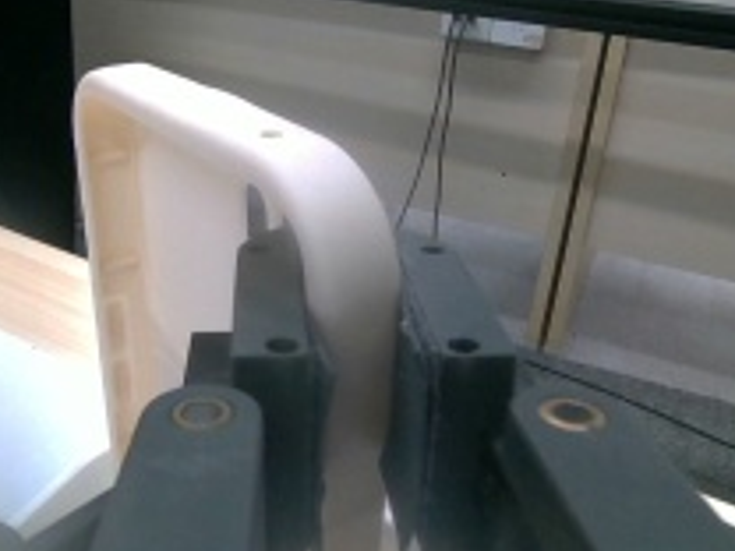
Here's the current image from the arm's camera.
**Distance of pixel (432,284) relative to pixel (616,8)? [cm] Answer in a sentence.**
The distance from pixel (616,8) to pixel (432,284) is 87.9 cm.

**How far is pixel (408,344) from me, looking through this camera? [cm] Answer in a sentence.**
Pixel (408,344) is at a depth of 8.6 cm.

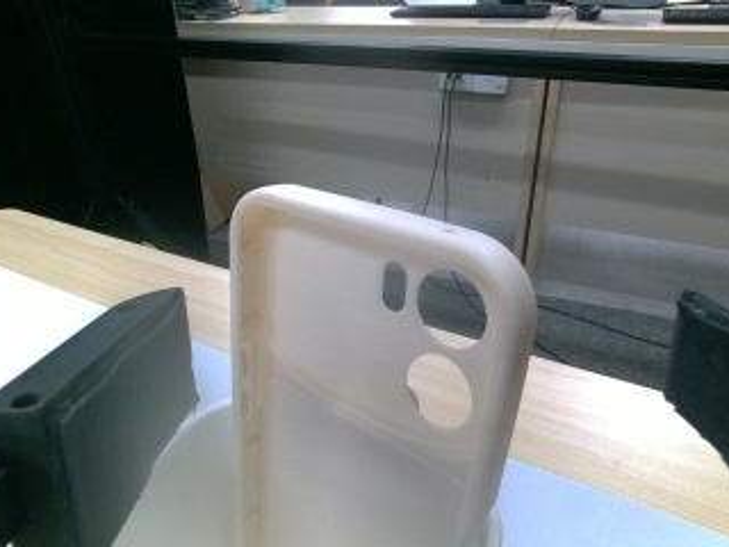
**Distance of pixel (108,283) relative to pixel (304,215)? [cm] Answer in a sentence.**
The distance from pixel (304,215) to pixel (108,283) is 38.4 cm.

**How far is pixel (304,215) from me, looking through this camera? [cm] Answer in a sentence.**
Pixel (304,215) is at a depth of 12.2 cm.

